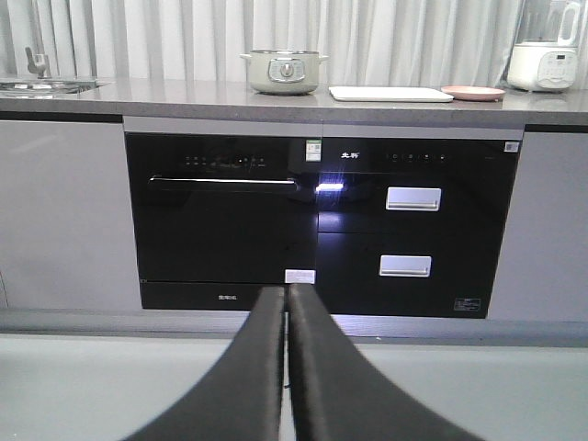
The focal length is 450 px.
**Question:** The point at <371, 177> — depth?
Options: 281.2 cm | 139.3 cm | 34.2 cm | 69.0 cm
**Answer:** 139.3 cm

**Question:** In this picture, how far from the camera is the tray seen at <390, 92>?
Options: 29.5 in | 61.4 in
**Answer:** 61.4 in

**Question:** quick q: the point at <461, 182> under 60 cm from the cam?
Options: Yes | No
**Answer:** No

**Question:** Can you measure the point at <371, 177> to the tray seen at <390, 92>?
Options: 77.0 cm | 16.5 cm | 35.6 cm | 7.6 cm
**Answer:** 35.6 cm

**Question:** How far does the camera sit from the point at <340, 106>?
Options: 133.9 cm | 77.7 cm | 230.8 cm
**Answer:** 133.9 cm

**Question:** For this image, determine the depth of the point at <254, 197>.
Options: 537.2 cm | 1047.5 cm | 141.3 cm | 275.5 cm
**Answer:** 141.3 cm

